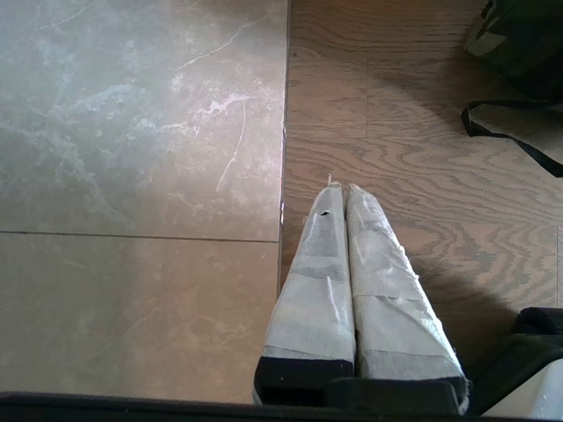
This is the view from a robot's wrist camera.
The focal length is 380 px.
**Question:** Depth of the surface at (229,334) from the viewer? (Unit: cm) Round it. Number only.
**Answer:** 59

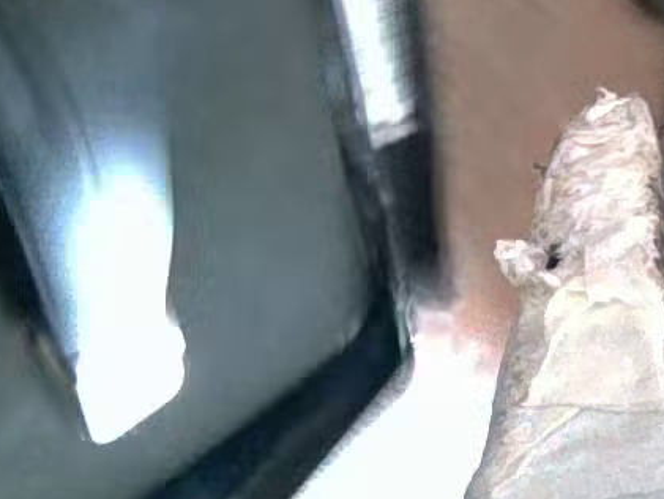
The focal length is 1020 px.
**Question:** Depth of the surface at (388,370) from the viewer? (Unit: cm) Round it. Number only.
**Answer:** 33

